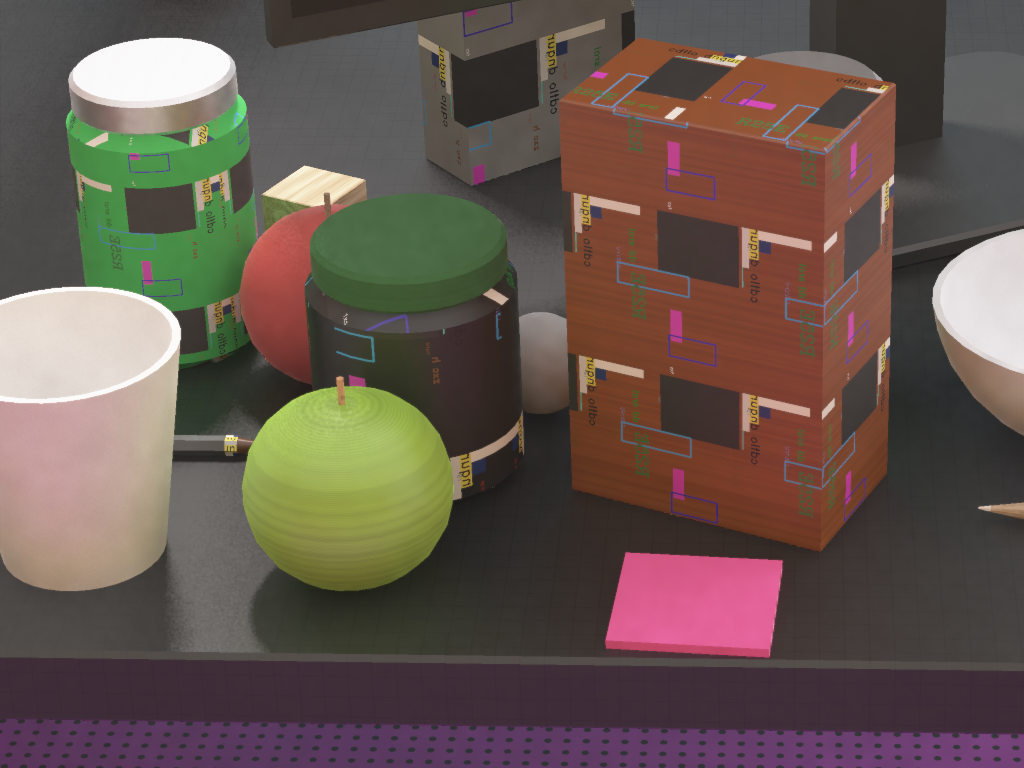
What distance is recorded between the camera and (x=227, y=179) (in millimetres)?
1232

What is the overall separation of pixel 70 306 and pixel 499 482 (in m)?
0.173

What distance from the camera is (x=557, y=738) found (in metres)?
2.139

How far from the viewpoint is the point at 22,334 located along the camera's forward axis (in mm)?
1144

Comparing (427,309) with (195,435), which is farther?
(195,435)

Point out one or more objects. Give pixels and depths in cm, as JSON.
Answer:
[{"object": "jar", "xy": [166, 184], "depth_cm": 121.8}]

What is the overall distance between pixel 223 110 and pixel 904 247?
29.8 cm

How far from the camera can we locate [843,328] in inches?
43.23

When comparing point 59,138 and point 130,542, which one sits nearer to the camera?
point 130,542

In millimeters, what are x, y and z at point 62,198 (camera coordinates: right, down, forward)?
(-204, -84, 1410)

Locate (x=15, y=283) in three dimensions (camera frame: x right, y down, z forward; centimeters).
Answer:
(-21.4, -4.3, 133.8)

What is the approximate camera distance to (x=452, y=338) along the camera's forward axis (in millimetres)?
1124

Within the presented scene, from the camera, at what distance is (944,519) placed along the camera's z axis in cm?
114.3

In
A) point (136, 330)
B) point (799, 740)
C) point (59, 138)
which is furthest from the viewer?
point (799, 740)

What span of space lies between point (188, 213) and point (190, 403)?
0.251 feet

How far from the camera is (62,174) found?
143.3cm

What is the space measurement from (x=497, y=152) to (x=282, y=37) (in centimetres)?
18.3

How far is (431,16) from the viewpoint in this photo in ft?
4.161
